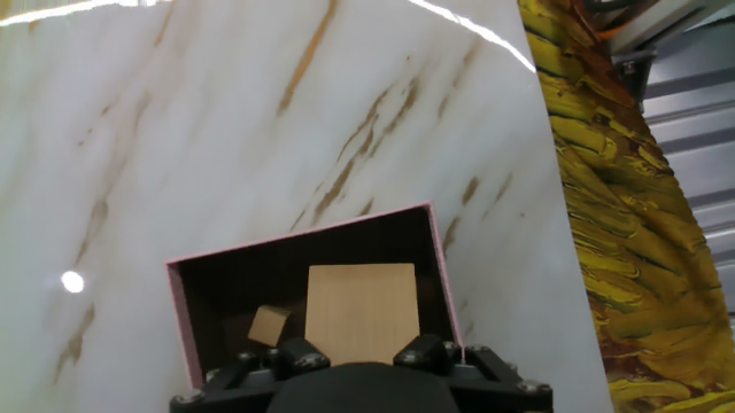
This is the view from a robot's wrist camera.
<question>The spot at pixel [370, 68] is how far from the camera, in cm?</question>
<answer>Approximately 34.6 centimeters.</answer>
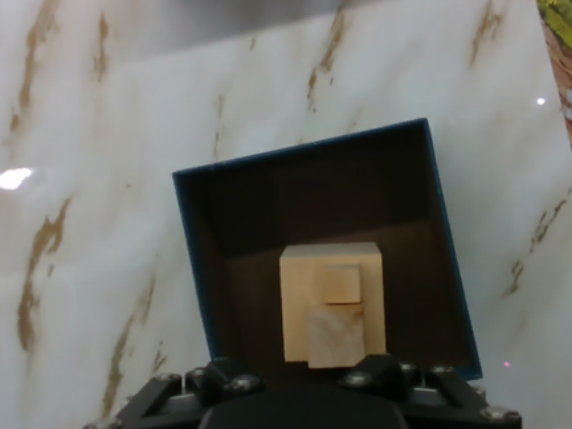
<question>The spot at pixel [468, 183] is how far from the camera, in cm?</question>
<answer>Approximately 38.9 centimeters.</answer>
